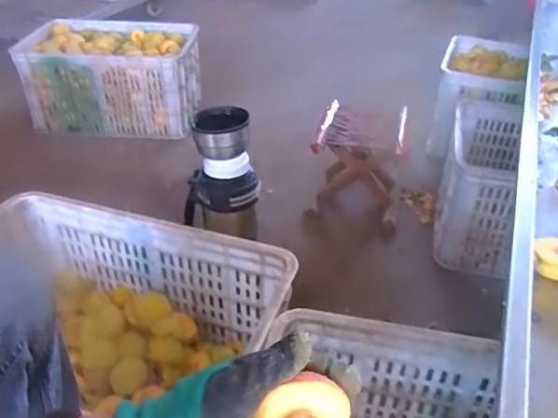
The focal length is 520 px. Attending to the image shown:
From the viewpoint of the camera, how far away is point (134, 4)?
2.488m

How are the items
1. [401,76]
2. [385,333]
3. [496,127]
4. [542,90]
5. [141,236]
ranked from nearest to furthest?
[385,333]
[141,236]
[542,90]
[496,127]
[401,76]

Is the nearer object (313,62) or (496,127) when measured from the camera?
(496,127)

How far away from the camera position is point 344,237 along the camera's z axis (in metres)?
1.277

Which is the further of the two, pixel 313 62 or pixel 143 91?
pixel 313 62

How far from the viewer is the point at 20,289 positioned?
0.456m

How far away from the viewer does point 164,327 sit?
898mm

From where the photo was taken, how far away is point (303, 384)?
35.8 cm

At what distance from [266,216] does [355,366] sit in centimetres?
68.9

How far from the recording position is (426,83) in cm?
217.8

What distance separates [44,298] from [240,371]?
22.2 centimetres

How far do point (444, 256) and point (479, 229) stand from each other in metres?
0.122

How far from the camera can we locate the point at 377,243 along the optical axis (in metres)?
1.259

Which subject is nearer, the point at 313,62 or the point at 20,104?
the point at 20,104

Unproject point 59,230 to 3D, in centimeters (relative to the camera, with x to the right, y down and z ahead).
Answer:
(-40.5, 4.0, 96.3)

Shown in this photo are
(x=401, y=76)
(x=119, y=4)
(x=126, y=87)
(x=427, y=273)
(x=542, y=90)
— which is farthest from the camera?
(x=119, y=4)

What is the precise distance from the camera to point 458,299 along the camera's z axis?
1.096m

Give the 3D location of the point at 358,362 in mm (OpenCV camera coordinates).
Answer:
(109, 210, 714)

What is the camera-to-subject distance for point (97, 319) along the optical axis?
91.3cm

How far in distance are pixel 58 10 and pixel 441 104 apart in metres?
2.026

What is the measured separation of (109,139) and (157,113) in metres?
0.178

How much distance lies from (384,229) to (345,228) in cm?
9.7

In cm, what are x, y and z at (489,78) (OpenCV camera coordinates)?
(56.4, -34.9, 140.2)
